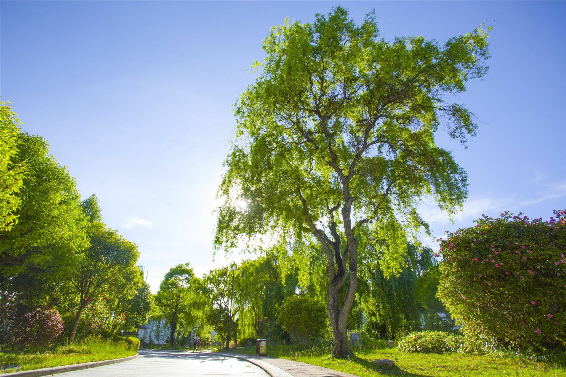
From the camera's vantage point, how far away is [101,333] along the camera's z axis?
19656 mm

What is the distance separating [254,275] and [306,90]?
19.9m

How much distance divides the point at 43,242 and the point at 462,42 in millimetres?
18711

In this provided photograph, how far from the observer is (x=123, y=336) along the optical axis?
19047 mm

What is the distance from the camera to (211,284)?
29594 mm

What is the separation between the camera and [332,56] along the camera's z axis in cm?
1288

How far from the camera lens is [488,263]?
8.27 metres

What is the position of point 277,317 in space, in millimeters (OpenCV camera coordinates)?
(-536, 11929, 25641)

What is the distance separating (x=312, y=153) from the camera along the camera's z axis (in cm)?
1486

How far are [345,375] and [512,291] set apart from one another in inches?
203

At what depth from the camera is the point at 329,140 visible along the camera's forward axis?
43.9 feet

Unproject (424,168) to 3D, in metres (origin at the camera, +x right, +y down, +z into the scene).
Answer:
(6.55, -0.91, 12.88)

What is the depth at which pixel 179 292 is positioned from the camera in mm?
39906

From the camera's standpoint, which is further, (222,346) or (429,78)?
(222,346)

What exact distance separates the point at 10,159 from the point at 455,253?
1515 centimetres

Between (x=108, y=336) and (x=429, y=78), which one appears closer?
(x=429, y=78)

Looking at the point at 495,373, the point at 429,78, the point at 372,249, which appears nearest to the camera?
the point at 495,373

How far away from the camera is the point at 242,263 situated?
29.2 metres

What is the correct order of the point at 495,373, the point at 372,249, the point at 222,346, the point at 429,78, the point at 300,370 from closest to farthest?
the point at 495,373
the point at 300,370
the point at 429,78
the point at 372,249
the point at 222,346

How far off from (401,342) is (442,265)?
5.45 m

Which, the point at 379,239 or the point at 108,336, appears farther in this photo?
the point at 108,336

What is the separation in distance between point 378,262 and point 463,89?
9.23 meters

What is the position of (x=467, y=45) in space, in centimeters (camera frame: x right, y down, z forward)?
(812, -628, 1217)
